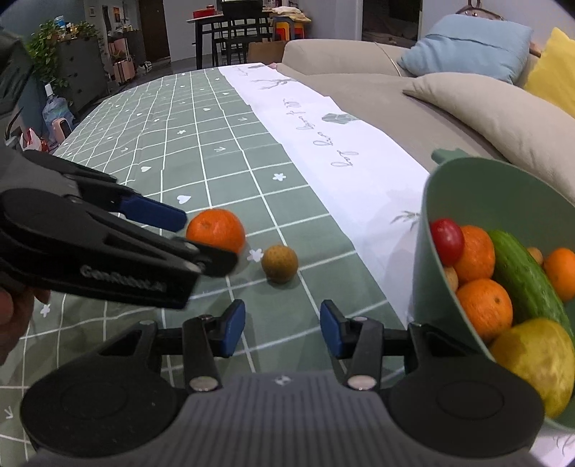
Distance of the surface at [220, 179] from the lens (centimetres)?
That's 27.0 cm.
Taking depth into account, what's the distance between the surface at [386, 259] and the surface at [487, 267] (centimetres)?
Roughly 7.8 cm in a straight line.
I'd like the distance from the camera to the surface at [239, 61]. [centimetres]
The camera is 283.6 cm from the surface at [239, 61].
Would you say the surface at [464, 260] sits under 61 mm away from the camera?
No.
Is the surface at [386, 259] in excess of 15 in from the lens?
No.
